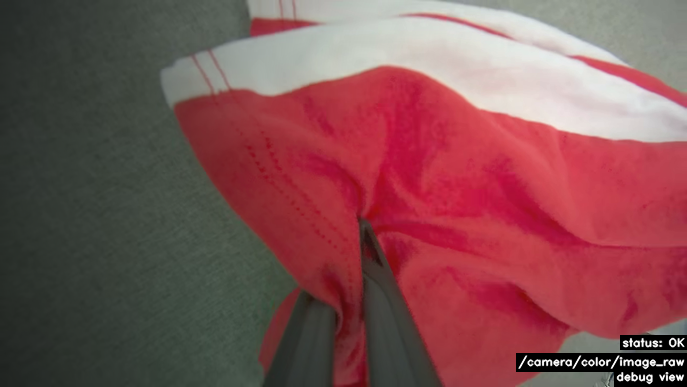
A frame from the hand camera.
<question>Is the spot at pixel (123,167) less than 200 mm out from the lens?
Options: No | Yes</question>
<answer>Yes</answer>
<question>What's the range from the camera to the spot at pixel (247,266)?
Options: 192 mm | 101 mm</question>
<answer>101 mm</answer>
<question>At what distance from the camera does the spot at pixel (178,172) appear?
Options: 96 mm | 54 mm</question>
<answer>96 mm</answer>
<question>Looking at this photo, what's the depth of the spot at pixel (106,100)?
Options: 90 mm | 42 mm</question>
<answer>90 mm</answer>
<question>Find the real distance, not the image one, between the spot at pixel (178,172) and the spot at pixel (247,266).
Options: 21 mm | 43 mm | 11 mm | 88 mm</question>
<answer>43 mm</answer>
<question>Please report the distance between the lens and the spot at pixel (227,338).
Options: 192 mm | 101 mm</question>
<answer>101 mm</answer>
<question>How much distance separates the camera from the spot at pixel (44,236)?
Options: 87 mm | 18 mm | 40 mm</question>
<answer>87 mm</answer>
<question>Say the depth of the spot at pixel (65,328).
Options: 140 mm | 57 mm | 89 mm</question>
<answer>89 mm</answer>
